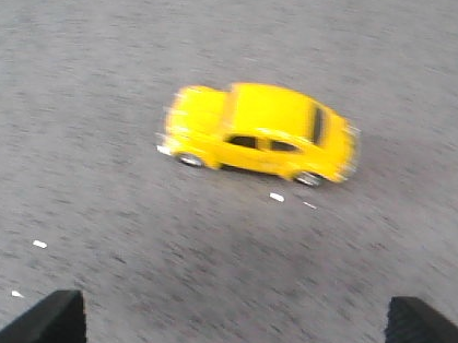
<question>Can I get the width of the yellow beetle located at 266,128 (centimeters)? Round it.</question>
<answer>5cm</answer>
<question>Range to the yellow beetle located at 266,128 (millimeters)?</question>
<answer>288mm</answer>
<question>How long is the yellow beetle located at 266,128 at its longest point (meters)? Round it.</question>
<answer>0.12m</answer>
